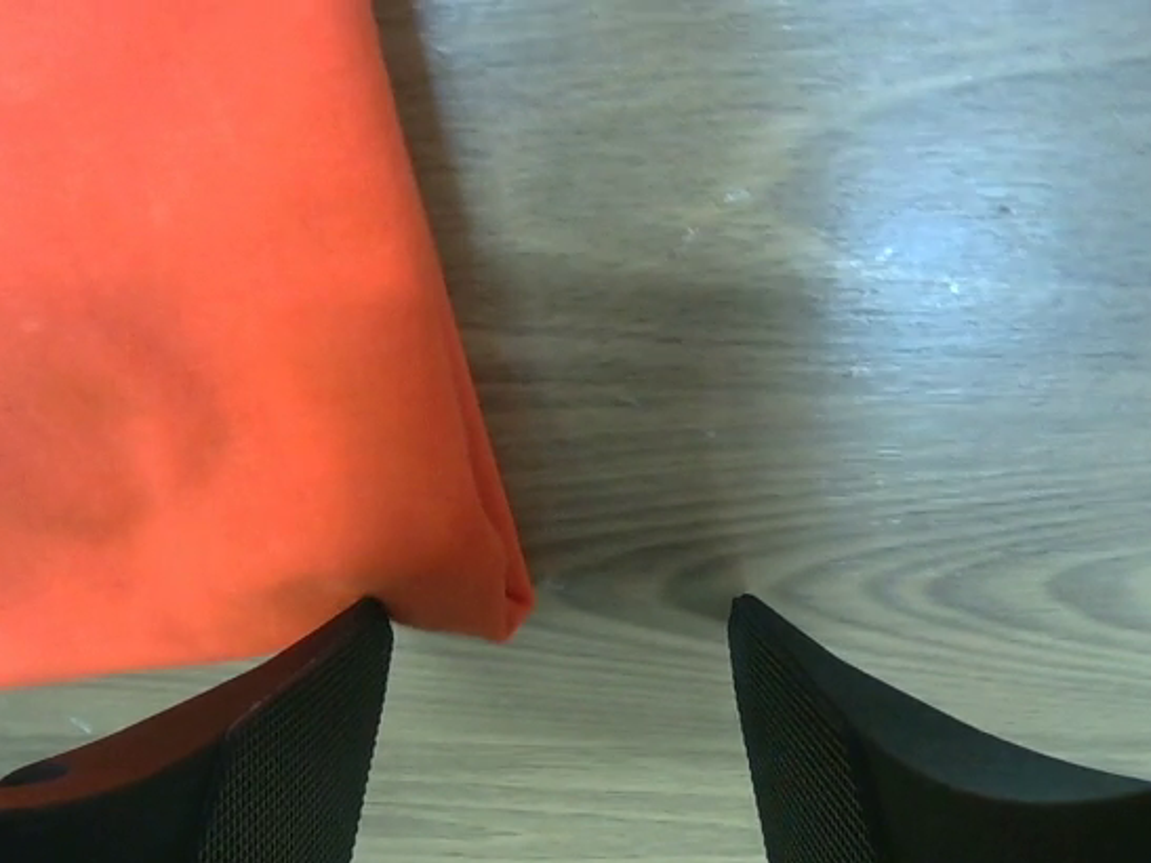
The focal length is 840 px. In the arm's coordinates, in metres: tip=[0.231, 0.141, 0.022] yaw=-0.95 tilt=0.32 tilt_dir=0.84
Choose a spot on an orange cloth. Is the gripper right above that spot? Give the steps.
Orange cloth: at (194, 422)
Where the gripper would land: (558, 602)
Error right in the picture ≈ -0.056 m
Error up in the picture ≈ 0.039 m
Picture right, in the arm's axes = (cos(yaw), sin(yaw)) = (cos(-0.95), sin(-0.95)) = (0.582, -0.813)
Picture up, in the arm's axes = (-sin(yaw), cos(yaw)) = (0.813, 0.582)
Move = error right × picture right + error up × picture up = -0.056 × (0.582, -0.813) + 0.039 × (0.813, 0.582) = (-0.001, 0.068) m
Goal = tip + move = (0.231, 0.141) + (-0.001, 0.068) = (0.230, 0.209) m
Length of the move = √((-0.001)² + 0.068²) = 0.068 m
Lined up (within 0.02 m)? 0.068 ≥ 0.02, so no
